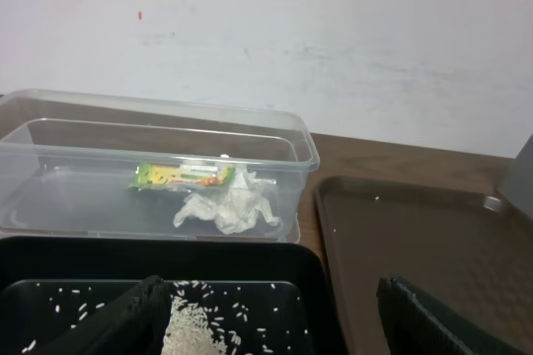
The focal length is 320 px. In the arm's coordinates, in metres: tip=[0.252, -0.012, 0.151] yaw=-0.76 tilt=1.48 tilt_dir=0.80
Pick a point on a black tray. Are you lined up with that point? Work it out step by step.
Black tray: pixel (14, 274)
Where the gripper would land if lowered straight down: below the picture
Offset right in the picture ≈ -0.189 m
Offset up in the picture ≈ 0.118 m
Picture right, in the arm's axes = (cos(yaw), sin(yaw)) = (cos(-0.76), sin(-0.76)) = (0.725, -0.689)
Picture up, in the arm's axes = (-sin(yaw), cos(yaw)) = (0.689, 0.725)
Move = offset right · picture right + offset up · picture up = -0.189 · (0.725, -0.689) + 0.118 · (0.689, 0.725) = (-0.056, 0.216) m
Goal = tip + move = (0.252, -0.012) + (-0.056, 0.216) = (0.196, 0.204) m
Length of the move = √((-0.056)² + 0.216²) = 0.223 m
Lined up (within 0.02 m)? 0.223 ≥ 0.02, so no
